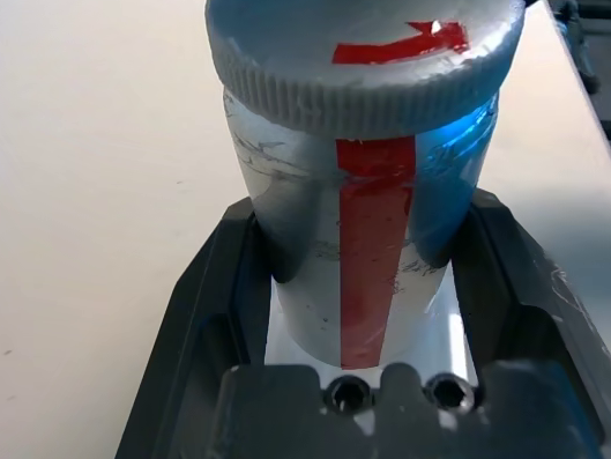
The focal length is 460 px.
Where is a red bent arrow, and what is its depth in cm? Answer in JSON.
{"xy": [400, 45], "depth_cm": 6.4}
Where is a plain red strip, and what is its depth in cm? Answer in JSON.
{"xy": [373, 254], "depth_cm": 8.9}
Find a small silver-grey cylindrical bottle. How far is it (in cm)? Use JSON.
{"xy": [303, 266], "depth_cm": 9.7}
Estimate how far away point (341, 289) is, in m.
0.099
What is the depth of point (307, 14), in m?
0.069
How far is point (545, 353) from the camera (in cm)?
7.4
